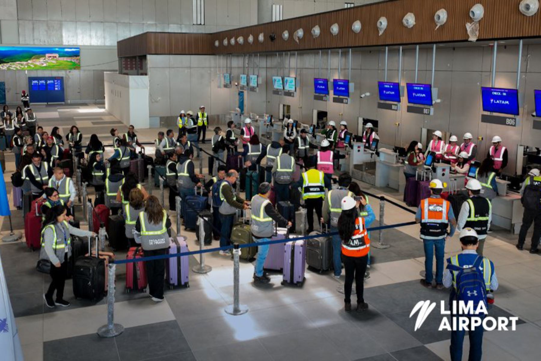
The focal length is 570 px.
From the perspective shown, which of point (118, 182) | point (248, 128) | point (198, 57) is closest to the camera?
point (118, 182)

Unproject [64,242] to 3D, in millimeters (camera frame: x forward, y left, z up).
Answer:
(7812, 2818, -849)

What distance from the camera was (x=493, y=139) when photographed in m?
15.1

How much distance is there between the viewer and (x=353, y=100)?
71.6 ft

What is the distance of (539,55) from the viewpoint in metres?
13.5

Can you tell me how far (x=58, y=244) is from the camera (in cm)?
774

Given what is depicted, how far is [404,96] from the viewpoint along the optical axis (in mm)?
18578

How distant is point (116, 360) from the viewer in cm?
666

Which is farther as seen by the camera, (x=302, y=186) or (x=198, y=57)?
(x=198, y=57)

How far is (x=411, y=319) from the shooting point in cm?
776

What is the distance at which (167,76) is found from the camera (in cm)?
3206

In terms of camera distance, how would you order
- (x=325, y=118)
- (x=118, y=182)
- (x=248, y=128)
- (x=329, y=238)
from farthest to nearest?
(x=325, y=118), (x=248, y=128), (x=118, y=182), (x=329, y=238)

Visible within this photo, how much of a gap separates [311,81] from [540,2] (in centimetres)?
1447

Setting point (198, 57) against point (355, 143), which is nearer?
point (355, 143)

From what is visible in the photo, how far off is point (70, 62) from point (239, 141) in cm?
2703

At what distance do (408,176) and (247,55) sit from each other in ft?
55.2

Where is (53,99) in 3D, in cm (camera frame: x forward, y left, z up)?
(4881, 1851, 690)

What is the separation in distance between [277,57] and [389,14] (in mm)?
10502

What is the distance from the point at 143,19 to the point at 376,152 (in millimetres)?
32832

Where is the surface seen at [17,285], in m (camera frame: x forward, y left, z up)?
(8.97, 3.97, -1.65)

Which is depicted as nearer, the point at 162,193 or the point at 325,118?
the point at 162,193

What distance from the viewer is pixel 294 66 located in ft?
86.4

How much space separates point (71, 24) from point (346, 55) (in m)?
30.4
